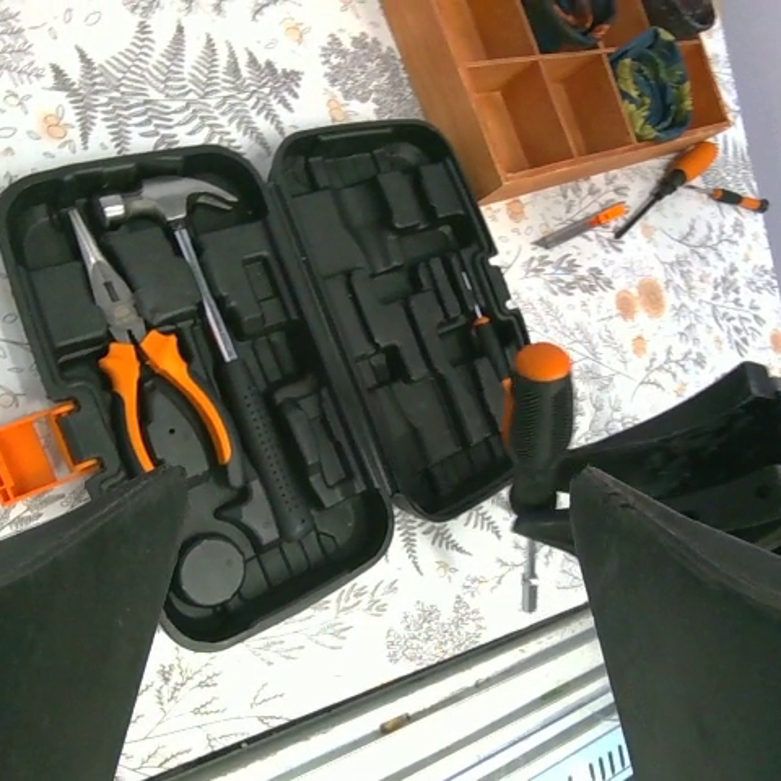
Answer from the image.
In image terms, the vertical direction the hammer at column 178, row 202 must move to reach the orange latch at column 26, row 458 is down.
Pushing the orange latch at column 26, row 458 to the small thin driver at column 477, row 311 moves it, in depth from the camera, farther
Distance to the camera of the orange tray at column 567, row 168, compared with the orange latch at column 26, row 458: farther.
To reach the small thin driver at column 477, row 311, the hammer at column 178, row 202 would have to move horizontally in the image, toward the right.
